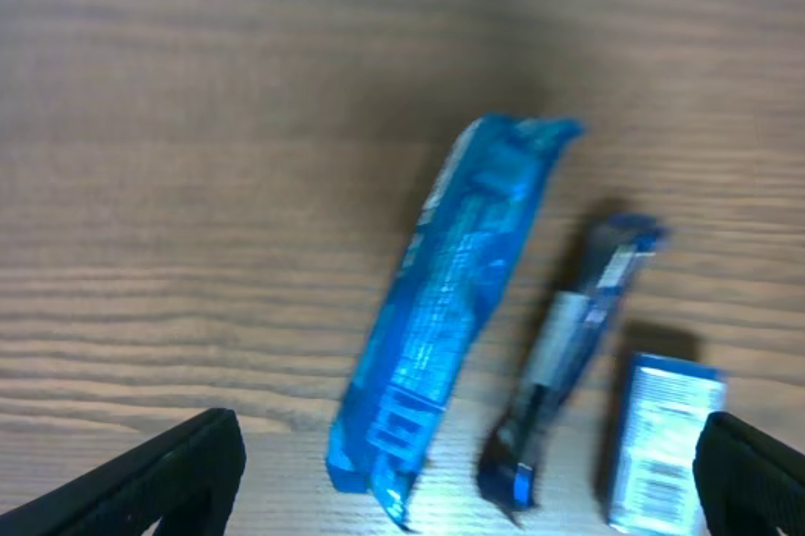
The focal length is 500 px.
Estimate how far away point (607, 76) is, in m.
0.249
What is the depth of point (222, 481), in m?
0.090
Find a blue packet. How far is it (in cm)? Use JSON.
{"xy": [489, 186], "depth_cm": 20.4}
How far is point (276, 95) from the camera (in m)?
0.251
